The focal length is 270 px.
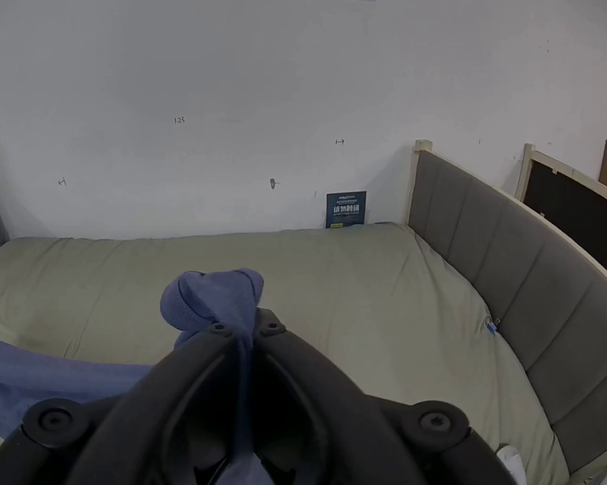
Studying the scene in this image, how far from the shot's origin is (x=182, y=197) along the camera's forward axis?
1024 millimetres

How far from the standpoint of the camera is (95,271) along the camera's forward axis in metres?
0.791

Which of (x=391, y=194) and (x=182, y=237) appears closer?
(x=182, y=237)

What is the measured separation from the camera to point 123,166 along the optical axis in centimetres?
90.8

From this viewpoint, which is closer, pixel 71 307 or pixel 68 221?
pixel 71 307

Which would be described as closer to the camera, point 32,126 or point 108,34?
point 108,34

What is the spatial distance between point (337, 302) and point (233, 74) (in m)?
0.836

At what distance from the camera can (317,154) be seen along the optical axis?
40.49 inches

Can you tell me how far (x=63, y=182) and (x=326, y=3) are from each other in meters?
1.380

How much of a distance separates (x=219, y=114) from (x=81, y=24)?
2.392 feet

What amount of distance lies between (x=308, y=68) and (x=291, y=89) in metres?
0.104

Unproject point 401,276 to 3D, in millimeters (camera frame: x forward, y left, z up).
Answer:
(832, -310, -111)

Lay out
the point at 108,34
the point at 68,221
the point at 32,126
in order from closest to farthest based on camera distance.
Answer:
the point at 108,34, the point at 32,126, the point at 68,221

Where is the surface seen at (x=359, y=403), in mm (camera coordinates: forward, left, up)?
(62, -16, -41)

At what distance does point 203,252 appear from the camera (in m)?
0.963

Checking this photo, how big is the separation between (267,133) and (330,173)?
305 millimetres

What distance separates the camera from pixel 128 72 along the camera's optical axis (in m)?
0.718

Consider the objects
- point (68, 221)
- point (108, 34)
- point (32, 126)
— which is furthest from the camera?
point (68, 221)

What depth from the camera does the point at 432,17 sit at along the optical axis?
0.781m

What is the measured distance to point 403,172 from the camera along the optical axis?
1.129m

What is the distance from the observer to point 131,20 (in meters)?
0.610

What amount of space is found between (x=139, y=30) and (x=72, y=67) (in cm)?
34.8

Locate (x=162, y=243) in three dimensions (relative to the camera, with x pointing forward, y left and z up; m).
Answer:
(0.991, 0.562, -0.018)
